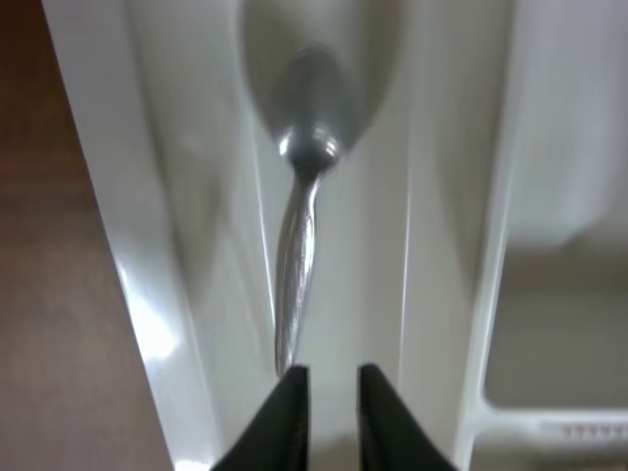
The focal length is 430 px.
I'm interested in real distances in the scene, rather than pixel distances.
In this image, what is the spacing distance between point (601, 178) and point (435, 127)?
0.06 metres

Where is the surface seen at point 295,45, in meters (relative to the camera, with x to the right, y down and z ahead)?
(-0.006, -0.057, 0.128)

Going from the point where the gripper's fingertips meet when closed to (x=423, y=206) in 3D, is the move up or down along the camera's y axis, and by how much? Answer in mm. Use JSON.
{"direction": "up", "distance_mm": 44}

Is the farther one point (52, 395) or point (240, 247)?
point (52, 395)

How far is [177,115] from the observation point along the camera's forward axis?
13.9 cm

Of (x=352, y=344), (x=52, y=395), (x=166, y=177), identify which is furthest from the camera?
(x=52, y=395)

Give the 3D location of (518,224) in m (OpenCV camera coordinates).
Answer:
(0.071, -0.004, 0.144)

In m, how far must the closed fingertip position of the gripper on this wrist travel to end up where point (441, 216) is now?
0.08

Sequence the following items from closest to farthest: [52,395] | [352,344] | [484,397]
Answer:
[484,397], [352,344], [52,395]

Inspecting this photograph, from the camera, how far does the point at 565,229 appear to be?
0.468ft

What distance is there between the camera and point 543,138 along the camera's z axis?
131mm

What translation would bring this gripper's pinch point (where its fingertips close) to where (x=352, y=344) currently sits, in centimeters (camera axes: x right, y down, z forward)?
(1.2, 1.1, 7.9)

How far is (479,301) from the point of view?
148mm

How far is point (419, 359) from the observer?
171mm

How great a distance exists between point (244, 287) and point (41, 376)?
11.3cm

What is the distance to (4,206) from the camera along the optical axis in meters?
0.16

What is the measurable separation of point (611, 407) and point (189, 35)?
0.17 m

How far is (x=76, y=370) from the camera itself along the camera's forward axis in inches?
7.69

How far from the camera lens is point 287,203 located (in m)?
0.15

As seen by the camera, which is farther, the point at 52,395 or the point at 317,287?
the point at 52,395

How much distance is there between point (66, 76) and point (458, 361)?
0.17 m

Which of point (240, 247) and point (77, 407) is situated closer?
point (240, 247)

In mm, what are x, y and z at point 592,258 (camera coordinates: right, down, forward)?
(99, 8, 145)

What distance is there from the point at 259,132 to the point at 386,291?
0.07 m

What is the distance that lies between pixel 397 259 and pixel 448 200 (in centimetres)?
2.8

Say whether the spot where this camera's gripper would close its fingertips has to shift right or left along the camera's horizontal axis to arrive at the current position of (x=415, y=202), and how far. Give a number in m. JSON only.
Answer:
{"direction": "right", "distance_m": 0.030}

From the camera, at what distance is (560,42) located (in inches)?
4.69
